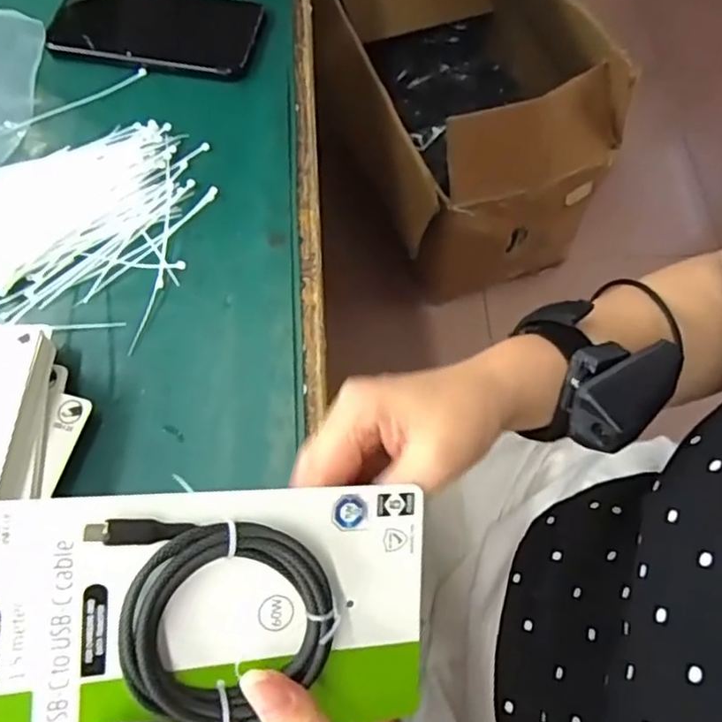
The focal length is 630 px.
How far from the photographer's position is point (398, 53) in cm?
123.9

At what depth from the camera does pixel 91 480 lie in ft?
1.17

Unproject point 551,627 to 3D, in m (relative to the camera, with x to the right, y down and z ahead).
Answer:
(0.110, 0.154, 0.373)

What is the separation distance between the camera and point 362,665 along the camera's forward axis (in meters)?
0.27

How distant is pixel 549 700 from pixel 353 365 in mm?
897

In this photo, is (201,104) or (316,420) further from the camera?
(201,104)

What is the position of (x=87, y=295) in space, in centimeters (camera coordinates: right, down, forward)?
(-17.2, -4.1, 39.6)

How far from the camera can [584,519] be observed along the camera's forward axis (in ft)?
1.36

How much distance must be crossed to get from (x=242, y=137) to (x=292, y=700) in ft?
1.14

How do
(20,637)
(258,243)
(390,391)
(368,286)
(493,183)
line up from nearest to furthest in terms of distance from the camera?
1. (20,637)
2. (390,391)
3. (258,243)
4. (493,183)
5. (368,286)

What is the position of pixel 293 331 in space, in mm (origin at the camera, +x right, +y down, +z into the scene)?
(-41, -18, 383)

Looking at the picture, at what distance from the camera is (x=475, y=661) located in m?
0.43

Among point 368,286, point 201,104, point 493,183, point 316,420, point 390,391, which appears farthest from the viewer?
point 368,286

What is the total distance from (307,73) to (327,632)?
15.10 inches

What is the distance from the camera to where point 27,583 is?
234mm

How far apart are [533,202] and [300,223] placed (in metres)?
0.68

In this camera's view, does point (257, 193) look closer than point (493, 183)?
Yes

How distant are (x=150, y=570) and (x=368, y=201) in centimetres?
98.1

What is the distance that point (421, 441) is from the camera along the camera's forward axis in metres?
0.29

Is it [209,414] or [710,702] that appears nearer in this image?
[710,702]

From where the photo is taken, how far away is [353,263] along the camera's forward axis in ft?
3.93

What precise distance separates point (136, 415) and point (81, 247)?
4.77 inches

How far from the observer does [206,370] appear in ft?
1.22
